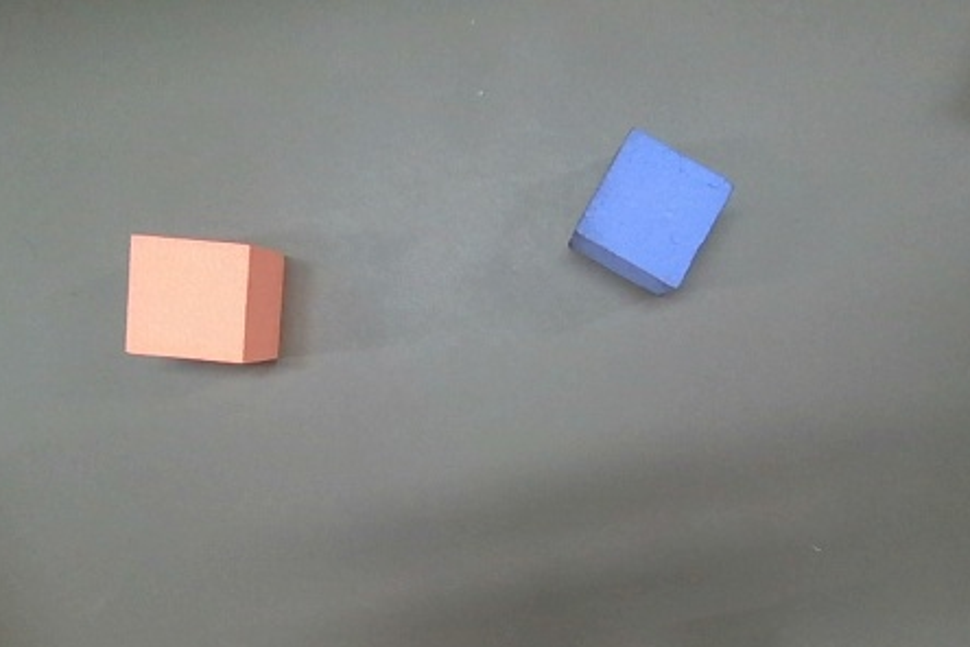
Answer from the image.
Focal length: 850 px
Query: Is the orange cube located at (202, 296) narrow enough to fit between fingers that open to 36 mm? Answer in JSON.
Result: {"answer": false}
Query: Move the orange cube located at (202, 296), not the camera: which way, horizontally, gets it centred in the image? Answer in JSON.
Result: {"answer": "right"}
